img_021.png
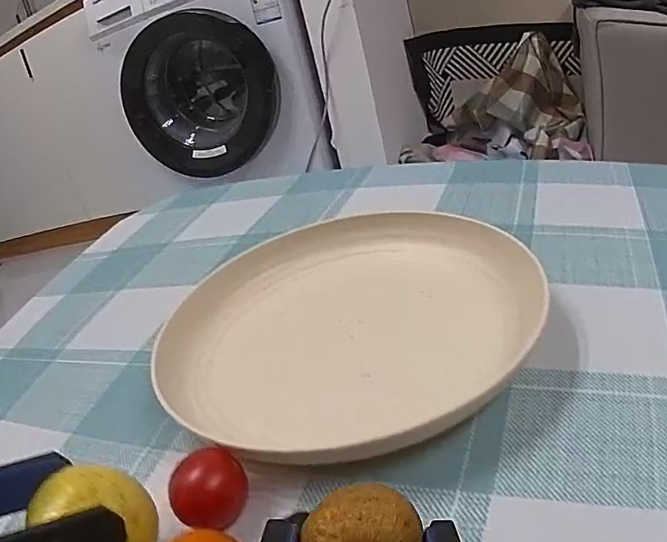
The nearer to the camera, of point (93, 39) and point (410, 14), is point (93, 39).
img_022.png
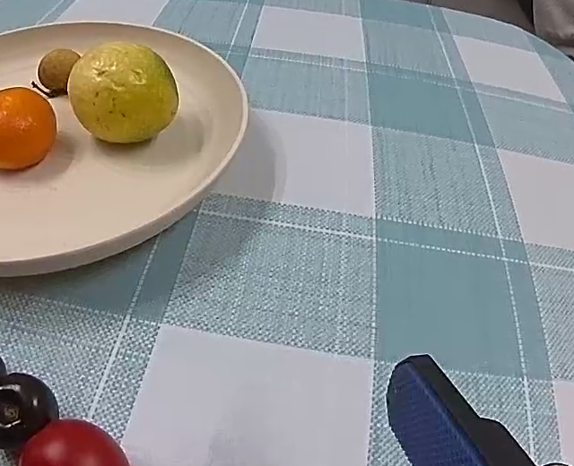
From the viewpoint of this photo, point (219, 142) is 10 in away.
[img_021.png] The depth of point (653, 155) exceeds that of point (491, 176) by 29 in.
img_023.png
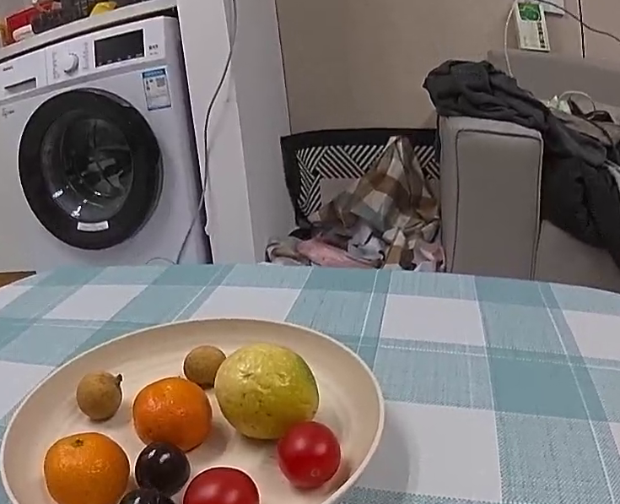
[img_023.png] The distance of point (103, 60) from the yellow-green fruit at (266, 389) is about 55 in.
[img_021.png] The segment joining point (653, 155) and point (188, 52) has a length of 51 in.
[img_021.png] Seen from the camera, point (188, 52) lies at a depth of 60 in.
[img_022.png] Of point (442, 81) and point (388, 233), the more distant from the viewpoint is point (442, 81).
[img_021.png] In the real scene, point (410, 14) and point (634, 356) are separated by 91 in, point to point.
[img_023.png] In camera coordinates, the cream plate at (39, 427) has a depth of 10 in.
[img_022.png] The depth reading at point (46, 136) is 9 in.
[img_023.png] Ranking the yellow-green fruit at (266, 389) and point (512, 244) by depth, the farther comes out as point (512, 244).
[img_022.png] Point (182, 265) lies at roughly 8 in from the camera.
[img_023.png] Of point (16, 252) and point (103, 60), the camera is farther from point (16, 252).
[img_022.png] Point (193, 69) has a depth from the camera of 12 in.
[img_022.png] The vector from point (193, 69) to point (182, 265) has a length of 5 in.
